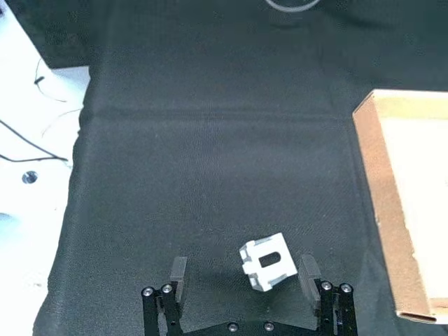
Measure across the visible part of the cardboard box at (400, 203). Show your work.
True span ≈ 20.1 cm
Endpoints: (400, 91), (400, 316)
Apparent span = 316 - 91 = 225 px
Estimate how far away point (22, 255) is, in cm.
61.7
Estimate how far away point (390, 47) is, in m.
0.341
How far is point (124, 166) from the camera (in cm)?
25.1
